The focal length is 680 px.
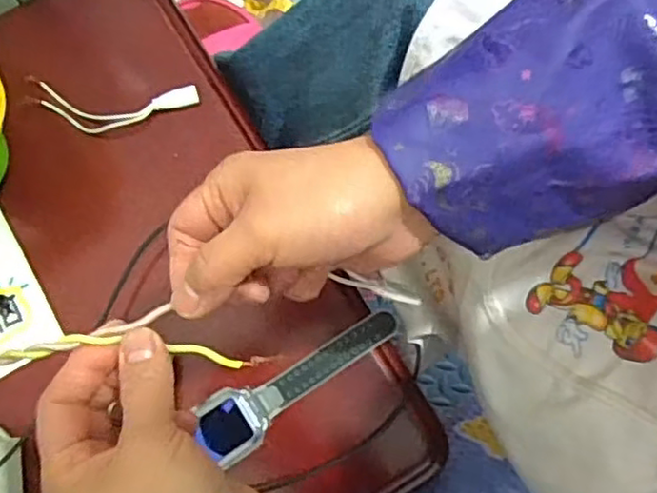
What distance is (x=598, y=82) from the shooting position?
0.252 metres

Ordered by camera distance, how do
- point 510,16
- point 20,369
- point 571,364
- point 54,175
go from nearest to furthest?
point 510,16
point 571,364
point 20,369
point 54,175

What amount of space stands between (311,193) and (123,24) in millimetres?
316

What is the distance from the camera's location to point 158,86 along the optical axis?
0.504 metres

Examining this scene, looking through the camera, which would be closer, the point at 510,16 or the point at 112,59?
the point at 510,16

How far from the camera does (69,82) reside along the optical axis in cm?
50.7

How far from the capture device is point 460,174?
26.2 cm

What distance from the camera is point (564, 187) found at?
0.887 feet

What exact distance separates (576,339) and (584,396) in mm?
35

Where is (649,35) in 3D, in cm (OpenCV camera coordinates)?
(11.6, -7.6, 24.4)

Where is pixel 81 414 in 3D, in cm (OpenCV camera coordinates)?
(-10.3, 7.0, 28.1)

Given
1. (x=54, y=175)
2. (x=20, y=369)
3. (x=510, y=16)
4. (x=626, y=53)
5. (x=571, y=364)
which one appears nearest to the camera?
(x=626, y=53)

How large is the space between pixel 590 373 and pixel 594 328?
0.026 metres

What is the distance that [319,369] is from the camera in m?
0.453

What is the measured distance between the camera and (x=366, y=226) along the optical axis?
0.887ft

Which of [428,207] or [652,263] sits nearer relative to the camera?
[428,207]

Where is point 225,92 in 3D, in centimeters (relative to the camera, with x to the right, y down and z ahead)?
(-7.6, -11.4, 50.1)

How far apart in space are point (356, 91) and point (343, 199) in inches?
7.37

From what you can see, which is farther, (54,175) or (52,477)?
(54,175)

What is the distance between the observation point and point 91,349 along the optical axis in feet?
0.931

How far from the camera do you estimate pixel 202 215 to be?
0.975 feet

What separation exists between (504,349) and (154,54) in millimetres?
326

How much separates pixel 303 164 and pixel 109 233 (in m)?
0.306
